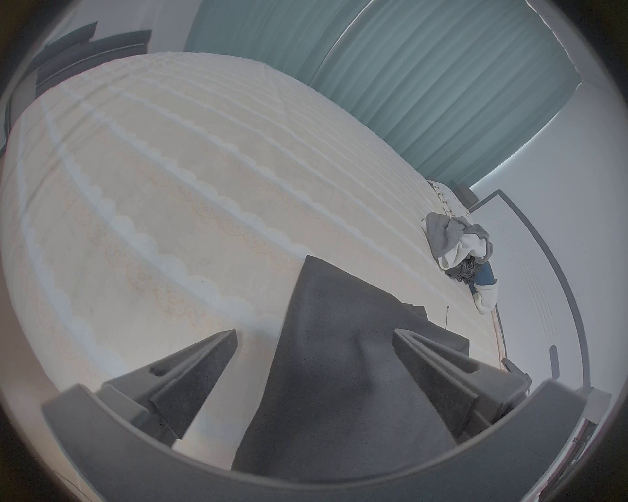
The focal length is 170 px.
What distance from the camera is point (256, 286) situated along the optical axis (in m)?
0.127

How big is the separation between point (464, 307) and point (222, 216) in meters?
0.565

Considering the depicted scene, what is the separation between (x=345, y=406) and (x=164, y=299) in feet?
0.489

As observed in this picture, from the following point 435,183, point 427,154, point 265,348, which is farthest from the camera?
point 427,154

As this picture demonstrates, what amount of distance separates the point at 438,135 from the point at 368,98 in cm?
65.2

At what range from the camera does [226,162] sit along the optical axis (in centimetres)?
16.9

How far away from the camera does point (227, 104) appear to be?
0.765 feet

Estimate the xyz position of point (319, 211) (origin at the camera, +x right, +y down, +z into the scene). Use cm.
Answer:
(0.8, -4.9, 21.0)

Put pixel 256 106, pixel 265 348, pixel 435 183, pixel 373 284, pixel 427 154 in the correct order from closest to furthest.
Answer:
pixel 265 348
pixel 373 284
pixel 256 106
pixel 435 183
pixel 427 154

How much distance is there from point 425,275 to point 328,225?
228 millimetres

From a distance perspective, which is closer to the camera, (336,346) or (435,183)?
(336,346)

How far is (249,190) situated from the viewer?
168mm

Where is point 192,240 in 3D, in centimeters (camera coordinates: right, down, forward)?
(-9.5, -0.8, 11.6)

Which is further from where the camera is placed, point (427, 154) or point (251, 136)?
point (427, 154)

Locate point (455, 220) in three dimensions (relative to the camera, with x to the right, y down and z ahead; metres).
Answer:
(0.405, -0.088, 0.391)

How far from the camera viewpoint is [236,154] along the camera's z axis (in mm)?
184

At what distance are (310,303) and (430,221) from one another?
442mm

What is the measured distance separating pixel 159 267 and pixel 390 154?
100.5 cm

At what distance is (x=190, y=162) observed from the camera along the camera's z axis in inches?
5.68

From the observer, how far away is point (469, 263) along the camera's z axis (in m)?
0.343

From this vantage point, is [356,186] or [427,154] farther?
[427,154]

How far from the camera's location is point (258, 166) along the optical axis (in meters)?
0.192

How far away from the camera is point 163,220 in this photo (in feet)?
0.354
